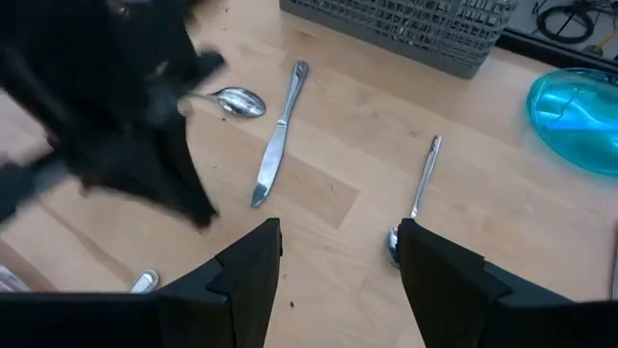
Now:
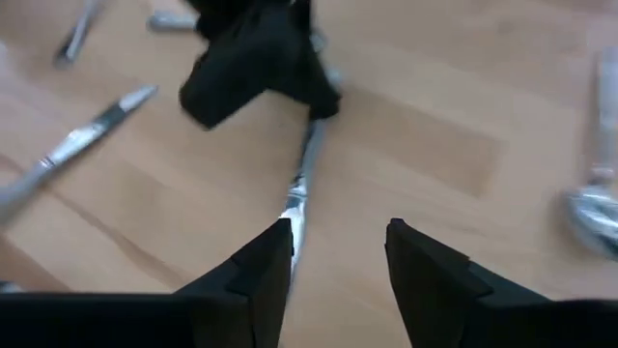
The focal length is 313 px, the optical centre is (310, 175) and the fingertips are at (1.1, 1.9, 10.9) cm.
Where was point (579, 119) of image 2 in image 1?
[410, 181]
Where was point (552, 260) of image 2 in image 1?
[374, 273]
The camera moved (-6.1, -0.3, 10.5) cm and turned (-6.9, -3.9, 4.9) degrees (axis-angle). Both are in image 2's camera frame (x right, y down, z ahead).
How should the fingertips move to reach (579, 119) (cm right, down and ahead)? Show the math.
Match in image 1: (410, 181)
Lens distortion: small
Corrected for the turn = (410, 181) rotated by (6.9, 3.9, -4.9) degrees = (433, 133)
Parallax in x = 433 - 579 = -146 px
Pixels from centre = 433 - 310 = 123 px
Depth = (focal length * move right - pixels from centre * move ahead) / parallax = (313 * (-6.1) - 123 * 10.5) / (-146) = (-1909.3 - 1291.5) / (-146) = -3200.8 / (-146) = 21.9 cm
Right of the camera ≈ 19.1 cm
Down from the camera ≈ -4.0 cm
From the fingertips = (right, down, depth) - fingertips = (19.1, -4.0, 21.9) - (1.1, 1.9, 10.9) = (18.0, -5.9, 11.0) cm
Between the fingers? no
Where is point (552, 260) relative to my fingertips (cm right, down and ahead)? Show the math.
Match in image 1: (374, 273)
Lens distortion: small
Corrected for the turn = (374, 273) rotated by (6.9, 3.9, -4.9) degrees = (401, 228)
Parallax in x = 401 - 552 = -151 px
Pixels from centre = 401 - 310 = 91 px
Depth = (focal length * move right - pixels from centre * move ahead) / parallax = (313 * (-6.1) - 91 * 10.5) / (-151) = (-1909.3 - 955.5) / (-151) = -2864.8 / (-151) = 19.0 cm
Right of the camera ≈ 14.9 cm
Down from the camera ≈ 5.2 cm
From the fingertips = (right, down, depth) - fingertips = (14.9, 5.2, 19.0) - (1.1, 1.9, 10.9) = (13.8, 3.3, 8.1) cm
Between the fingers? no
